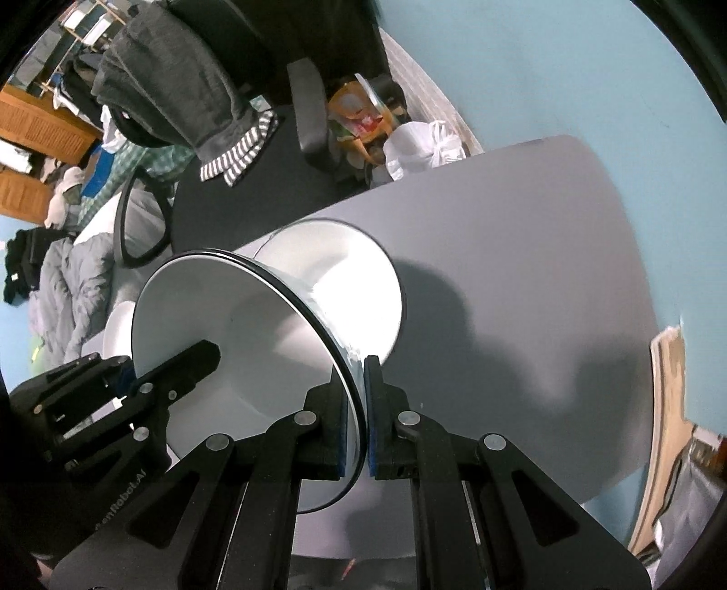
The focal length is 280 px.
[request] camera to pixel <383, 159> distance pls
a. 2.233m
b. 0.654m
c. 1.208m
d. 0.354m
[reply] b
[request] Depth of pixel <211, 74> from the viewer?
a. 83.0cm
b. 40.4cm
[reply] b
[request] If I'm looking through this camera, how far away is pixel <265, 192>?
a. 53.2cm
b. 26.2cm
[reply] a
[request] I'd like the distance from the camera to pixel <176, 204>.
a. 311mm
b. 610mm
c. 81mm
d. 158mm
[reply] b
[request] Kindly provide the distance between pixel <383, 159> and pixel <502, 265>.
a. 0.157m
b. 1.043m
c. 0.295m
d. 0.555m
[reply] d
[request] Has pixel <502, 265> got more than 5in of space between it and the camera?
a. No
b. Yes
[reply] b
